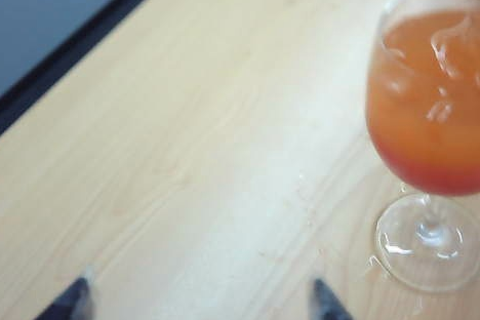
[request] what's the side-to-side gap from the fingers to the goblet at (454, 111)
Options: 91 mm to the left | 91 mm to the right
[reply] 91 mm to the right
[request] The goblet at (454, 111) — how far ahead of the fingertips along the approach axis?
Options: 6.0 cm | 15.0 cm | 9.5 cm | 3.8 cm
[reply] 9.5 cm
